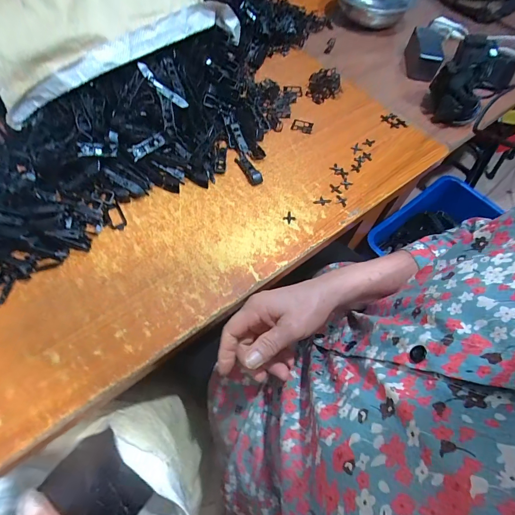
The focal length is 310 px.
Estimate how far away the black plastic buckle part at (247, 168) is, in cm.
51.2
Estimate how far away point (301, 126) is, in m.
0.573
